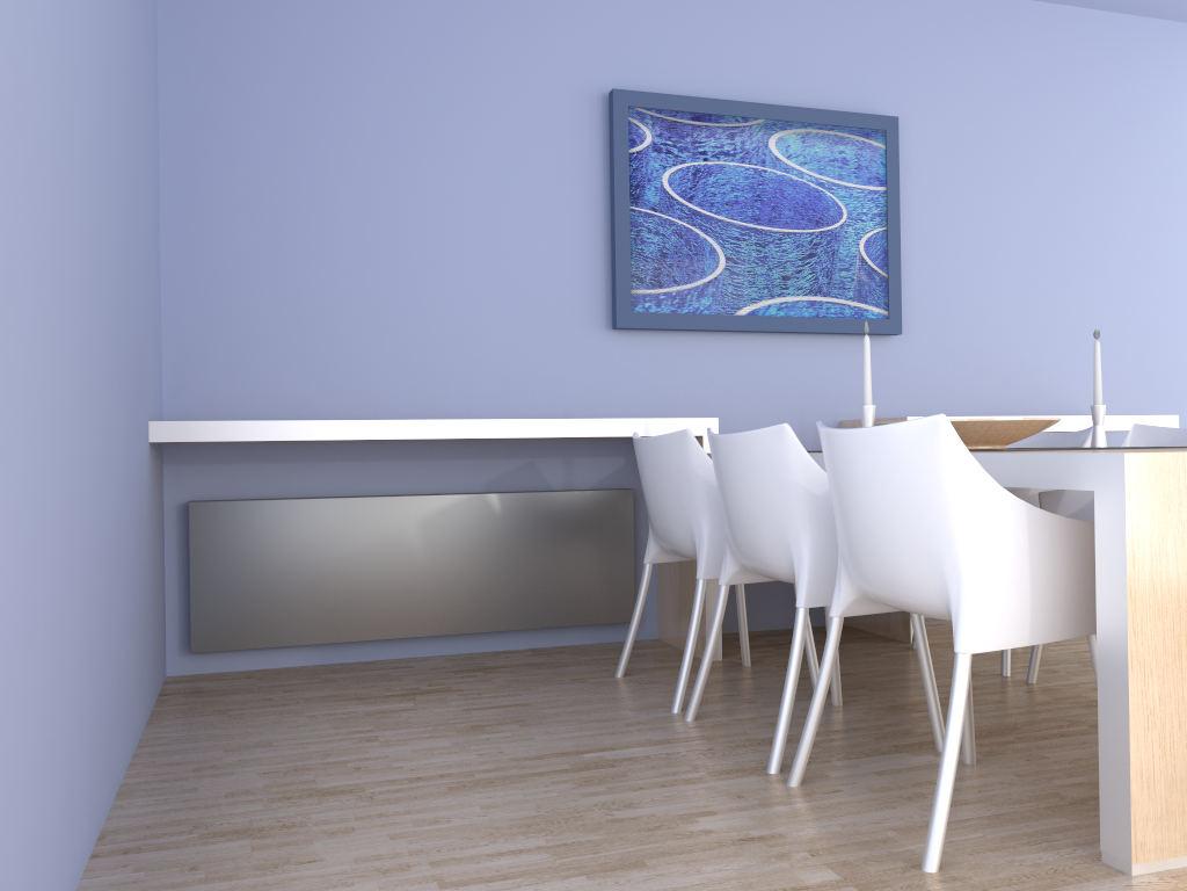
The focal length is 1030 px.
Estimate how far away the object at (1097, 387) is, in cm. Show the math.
Endpoints: (1096, 328), (1099, 447)
Physical span ≈ 34.1 cm
Span in pixels = √((1099 − 1096)² + (447 − 328)²) = 119 px
Depth = focal length × physical span / span in pixels = 1030 × 34.1 / 119 = 295.2 cm
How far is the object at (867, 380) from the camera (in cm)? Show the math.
Endpoints: (866, 322), (866, 427)
Physical span ≈ 27.7 cm
Span in pixels = 427 − 322 = 105 px
Depth = focal length × physical span / span in pixels = 1030 × 27.7 / 105 = 271.7 cm
